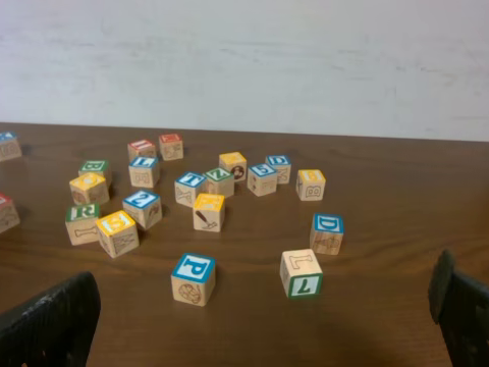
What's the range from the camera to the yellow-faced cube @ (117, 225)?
32.1 centimetres

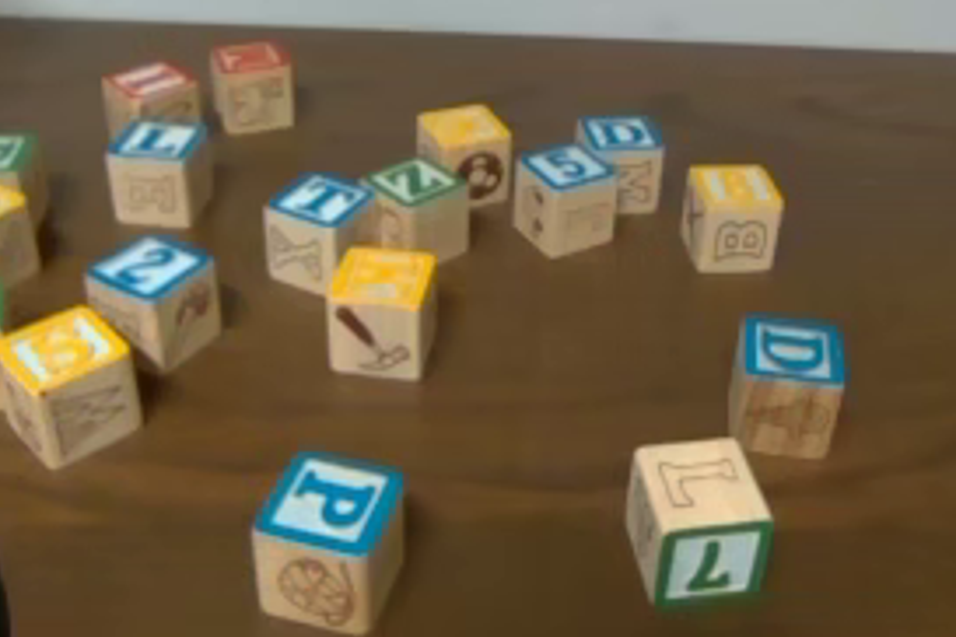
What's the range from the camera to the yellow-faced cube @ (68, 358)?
32.1 centimetres

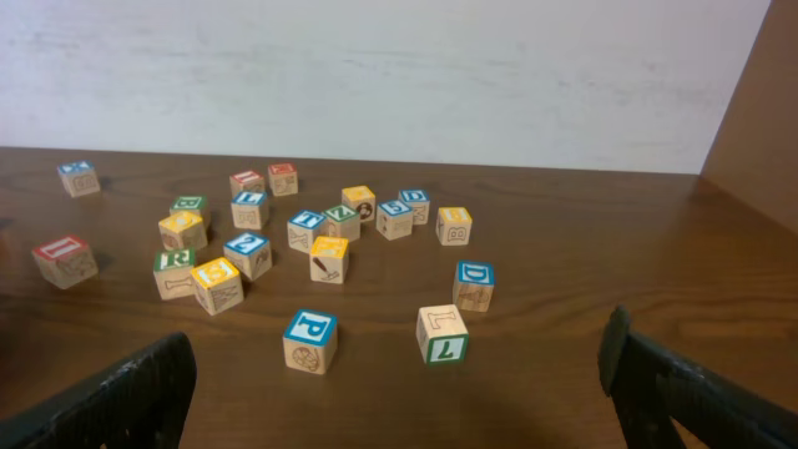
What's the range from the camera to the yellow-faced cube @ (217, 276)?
32.1 centimetres

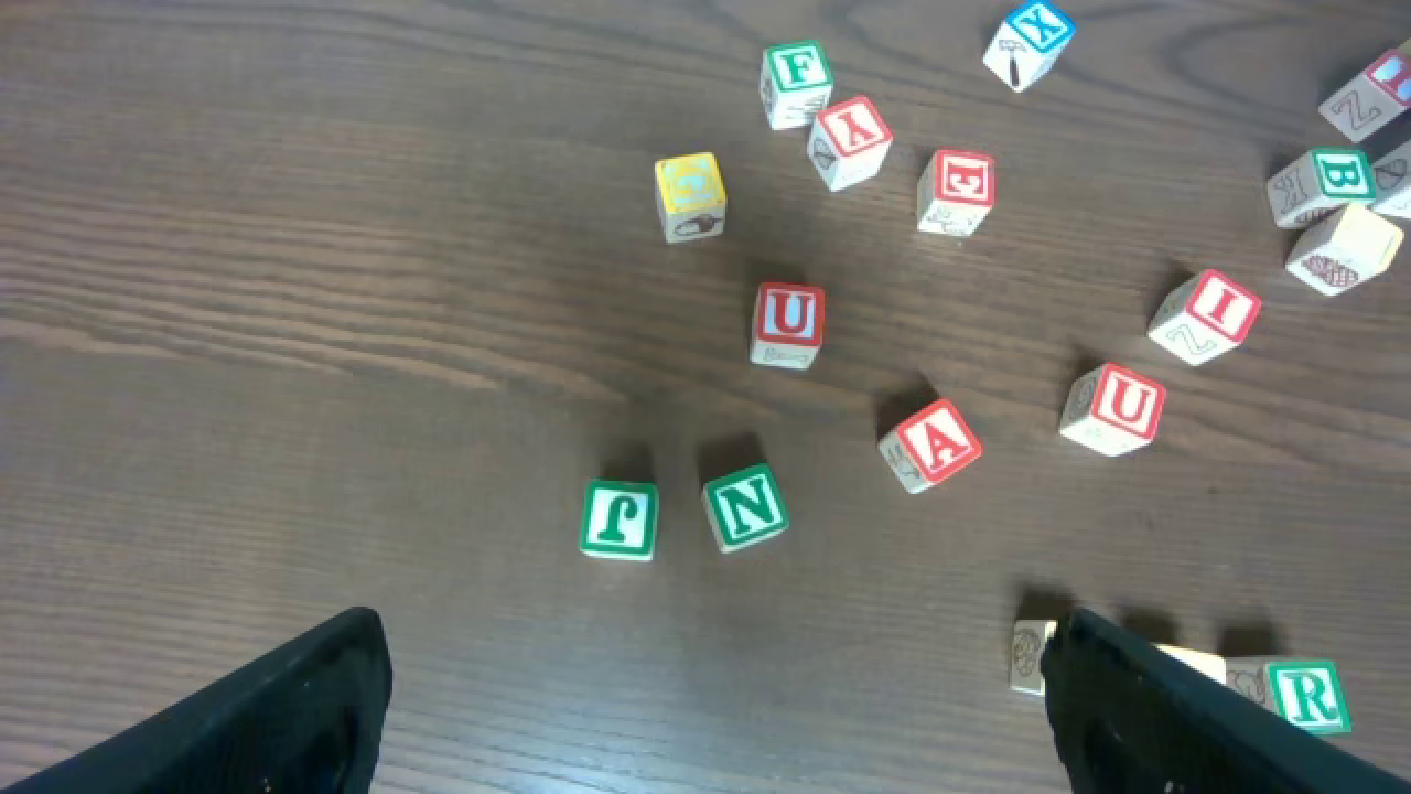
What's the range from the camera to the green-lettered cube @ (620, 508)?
30.2 centimetres

